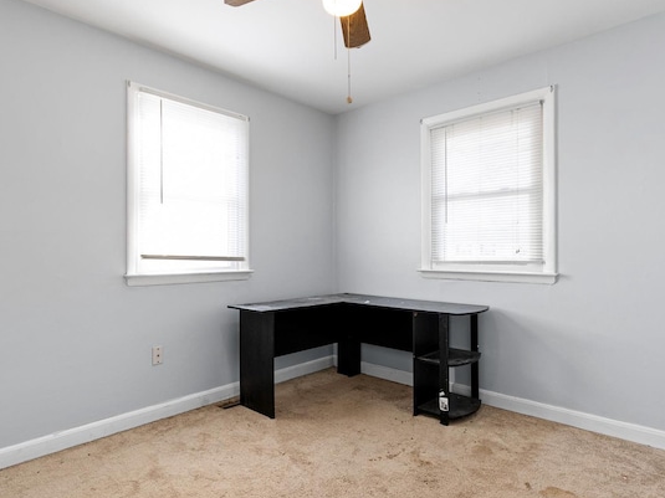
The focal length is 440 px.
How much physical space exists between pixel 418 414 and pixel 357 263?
1506 mm

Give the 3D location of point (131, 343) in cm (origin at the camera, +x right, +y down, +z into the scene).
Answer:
(-127, 60, 270)

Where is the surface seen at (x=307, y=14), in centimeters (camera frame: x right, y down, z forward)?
(-14, -132, 247)

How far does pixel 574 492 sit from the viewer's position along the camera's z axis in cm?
206

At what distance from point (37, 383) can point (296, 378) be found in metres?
2.02

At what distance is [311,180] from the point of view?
4015 millimetres

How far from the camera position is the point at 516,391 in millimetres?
3109

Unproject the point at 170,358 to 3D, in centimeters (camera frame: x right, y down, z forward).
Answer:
(-110, 74, 291)

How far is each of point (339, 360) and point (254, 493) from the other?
2.05 meters

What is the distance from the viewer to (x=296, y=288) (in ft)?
12.7

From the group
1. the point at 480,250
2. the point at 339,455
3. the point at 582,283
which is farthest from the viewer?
the point at 480,250

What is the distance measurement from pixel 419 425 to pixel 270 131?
2.50 m

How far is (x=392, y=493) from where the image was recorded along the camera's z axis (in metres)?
2.01

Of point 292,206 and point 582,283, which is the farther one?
point 292,206

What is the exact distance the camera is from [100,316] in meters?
2.55

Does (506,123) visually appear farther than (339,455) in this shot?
Yes

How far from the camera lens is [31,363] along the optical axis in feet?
7.42

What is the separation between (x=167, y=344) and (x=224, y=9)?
82.5 inches

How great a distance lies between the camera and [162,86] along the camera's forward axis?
2.88 meters

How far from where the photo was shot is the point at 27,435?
7.34 ft

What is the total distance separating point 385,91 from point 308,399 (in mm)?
2538

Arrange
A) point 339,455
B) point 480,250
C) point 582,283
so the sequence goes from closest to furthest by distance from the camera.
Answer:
point 339,455
point 582,283
point 480,250
